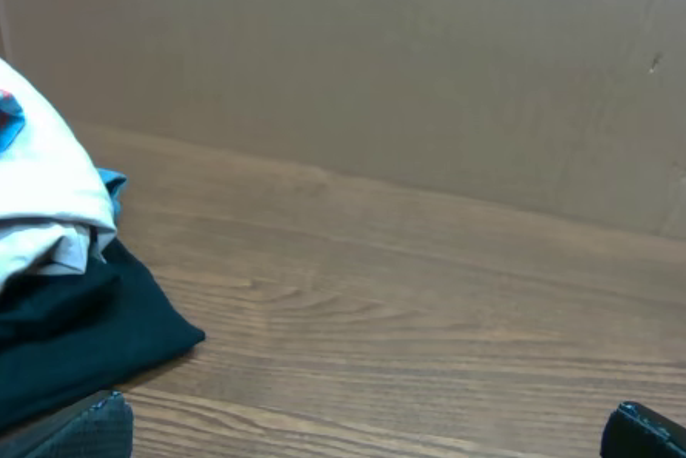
Input: To group a napkin with the cream-white garment at (16, 221), which side of the photo, left or right, should it be placed on?
[1] left [2] right
Output: [1] left
Input: Suppose the cream-white garment at (16, 221) gets bumped rightward in the photo. Does that move it toward the centre?
[1] no [2] yes
Output: [2] yes
